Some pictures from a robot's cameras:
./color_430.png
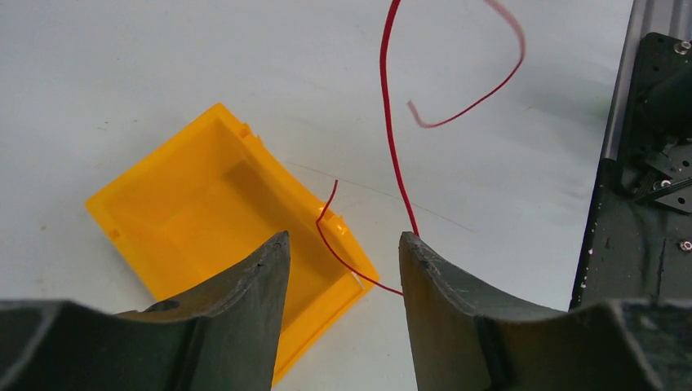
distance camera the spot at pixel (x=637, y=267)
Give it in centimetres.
Looking through the camera, the spot at pixel (x=637, y=267) is about 30.7 cm away.
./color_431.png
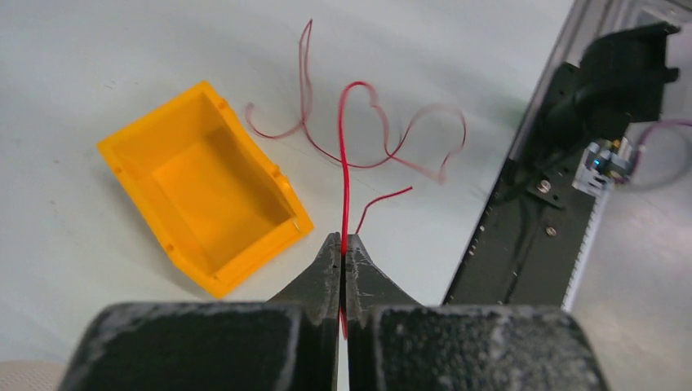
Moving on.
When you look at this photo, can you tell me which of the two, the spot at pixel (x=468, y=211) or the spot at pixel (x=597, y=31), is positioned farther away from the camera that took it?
Seen from the camera, of the spot at pixel (x=468, y=211) and the spot at pixel (x=597, y=31) the further one is the spot at pixel (x=597, y=31).
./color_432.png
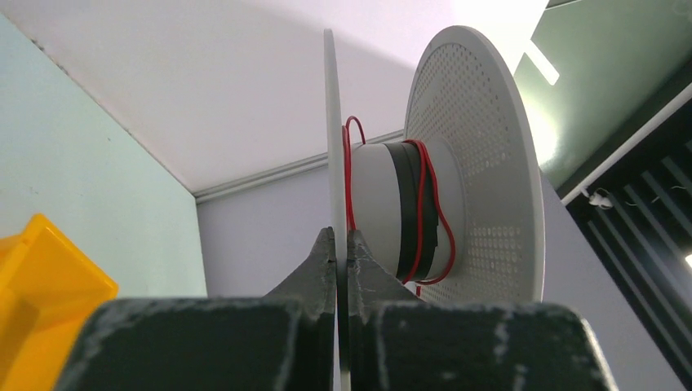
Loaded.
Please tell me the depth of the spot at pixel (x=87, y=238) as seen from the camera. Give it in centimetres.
The spot at pixel (x=87, y=238) is at a depth of 47.9 cm.
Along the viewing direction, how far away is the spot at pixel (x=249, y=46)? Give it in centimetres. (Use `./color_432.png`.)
The spot at pixel (x=249, y=46) appears at a camera distance of 64.4 cm.
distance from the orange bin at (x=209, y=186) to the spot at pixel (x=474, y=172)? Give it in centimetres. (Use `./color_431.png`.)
The straight-line distance between the orange bin at (x=209, y=186) and the spot at pixel (x=474, y=172) is 31.3 cm.
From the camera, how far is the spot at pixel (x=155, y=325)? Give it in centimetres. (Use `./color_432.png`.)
In camera coordinates, the spot at pixel (x=155, y=325) has a depth of 3.3 cm.
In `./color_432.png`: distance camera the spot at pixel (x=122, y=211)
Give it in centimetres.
The spot at pixel (x=122, y=211) has a depth from the camera of 58.6 cm.
